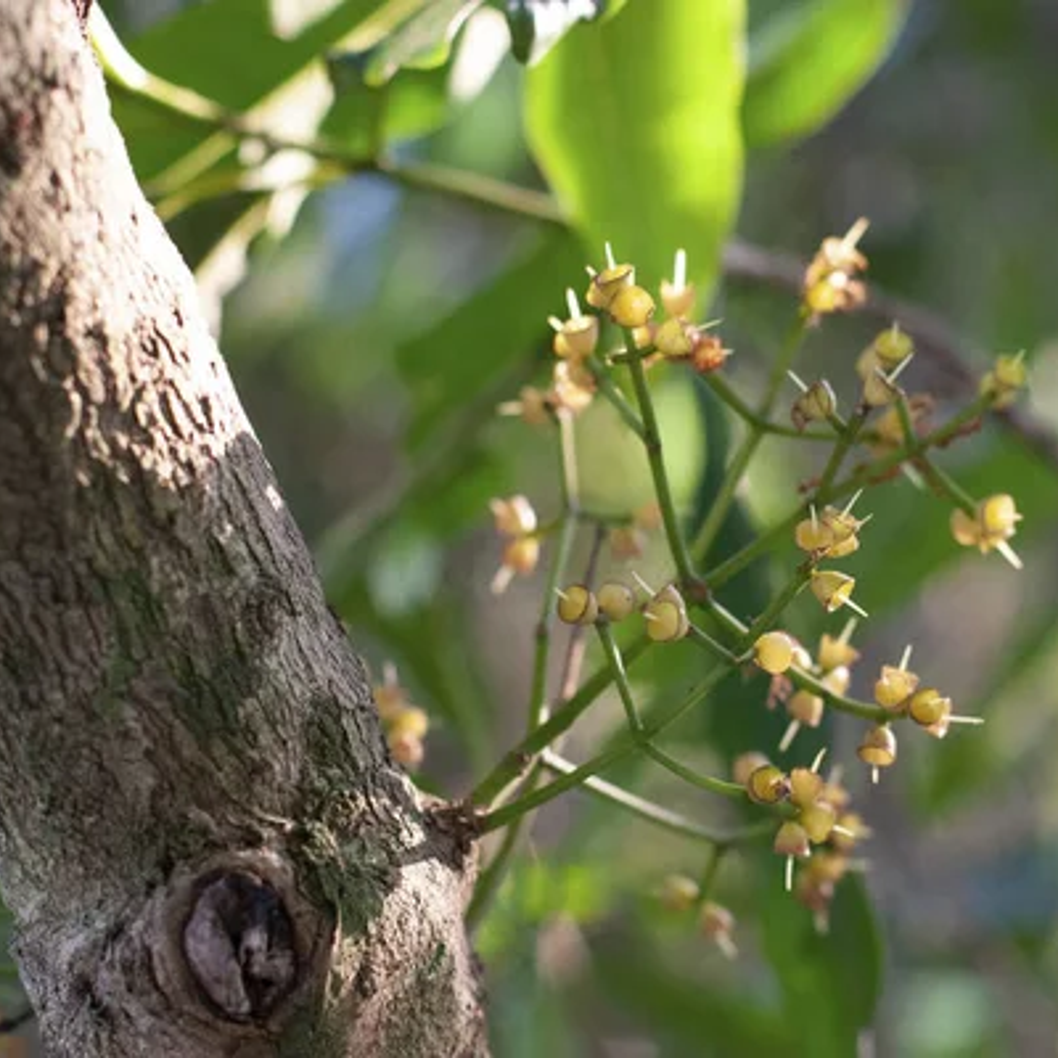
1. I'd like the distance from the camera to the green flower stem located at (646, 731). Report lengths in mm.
295 mm
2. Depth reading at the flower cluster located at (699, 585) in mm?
306 mm
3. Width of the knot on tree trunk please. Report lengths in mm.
10 mm
